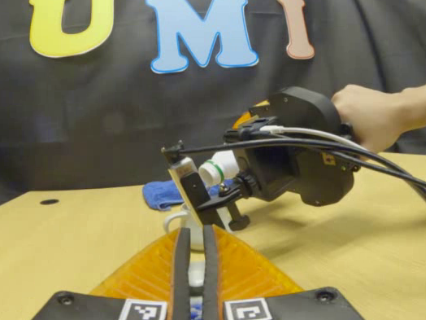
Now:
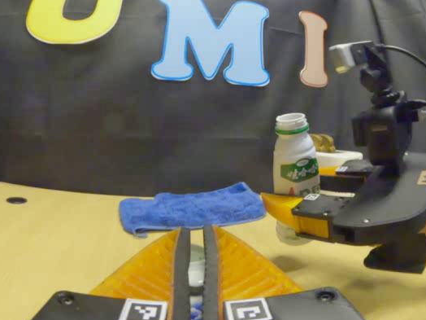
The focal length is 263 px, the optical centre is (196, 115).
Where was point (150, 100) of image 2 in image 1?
[155, 94]
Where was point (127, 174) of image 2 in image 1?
[146, 163]
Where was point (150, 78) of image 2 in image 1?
[151, 74]
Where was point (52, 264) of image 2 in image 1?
[92, 241]
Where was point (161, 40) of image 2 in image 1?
[155, 39]
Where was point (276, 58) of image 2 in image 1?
[261, 38]
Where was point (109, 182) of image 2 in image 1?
[130, 174]
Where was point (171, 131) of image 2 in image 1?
[178, 118]
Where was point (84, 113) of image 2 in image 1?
[98, 114]
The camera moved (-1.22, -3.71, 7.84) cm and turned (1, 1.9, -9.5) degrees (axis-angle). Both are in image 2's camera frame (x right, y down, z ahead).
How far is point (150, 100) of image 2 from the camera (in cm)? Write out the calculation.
Match in image 1: (155, 94)
Lens distortion: small
With the camera's turn undone = (155, 94) rotated by (-1, -1.9, 9.5) degrees = (150, 91)
Parallax in y = 91 - 100 = -9 px, too small to triangulate
Estimated depth: about 71.6 cm
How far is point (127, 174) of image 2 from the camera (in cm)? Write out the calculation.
Match in image 1: (146, 163)
Lens distortion: too large to triangulate
Estimated depth: about 71.0 cm
